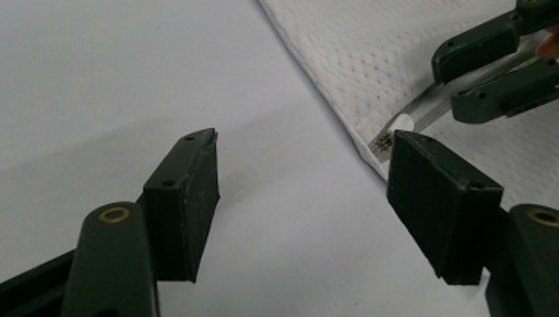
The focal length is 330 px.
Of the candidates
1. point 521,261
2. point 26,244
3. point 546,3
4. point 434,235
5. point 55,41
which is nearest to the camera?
point 521,261

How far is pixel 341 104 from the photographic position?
6.56 inches

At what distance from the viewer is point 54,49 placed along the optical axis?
127 mm

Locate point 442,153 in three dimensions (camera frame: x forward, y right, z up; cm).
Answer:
(8.6, 4.2, 0.1)

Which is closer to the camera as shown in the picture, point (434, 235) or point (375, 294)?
point (434, 235)

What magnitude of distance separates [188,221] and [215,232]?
5.7cm

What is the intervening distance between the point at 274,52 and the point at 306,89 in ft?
0.08

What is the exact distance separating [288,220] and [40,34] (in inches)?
4.93

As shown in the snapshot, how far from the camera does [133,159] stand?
0.13 meters

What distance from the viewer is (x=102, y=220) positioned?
0.07m

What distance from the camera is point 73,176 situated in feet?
0.38

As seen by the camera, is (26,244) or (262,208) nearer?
(26,244)

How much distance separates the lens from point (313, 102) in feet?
0.53

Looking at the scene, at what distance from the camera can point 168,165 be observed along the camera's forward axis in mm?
80

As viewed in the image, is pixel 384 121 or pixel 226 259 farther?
pixel 384 121

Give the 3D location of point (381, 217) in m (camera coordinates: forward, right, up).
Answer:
(0.156, 0.048, -0.027)

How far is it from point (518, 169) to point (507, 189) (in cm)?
1.8

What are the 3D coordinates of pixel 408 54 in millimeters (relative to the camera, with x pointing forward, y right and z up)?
(185, 72, 59)

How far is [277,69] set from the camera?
162 mm

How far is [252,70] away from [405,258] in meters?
0.11

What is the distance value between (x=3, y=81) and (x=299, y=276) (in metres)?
0.13

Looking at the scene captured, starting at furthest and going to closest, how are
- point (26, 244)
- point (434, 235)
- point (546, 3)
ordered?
1. point (546, 3)
2. point (26, 244)
3. point (434, 235)

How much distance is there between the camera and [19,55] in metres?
0.12
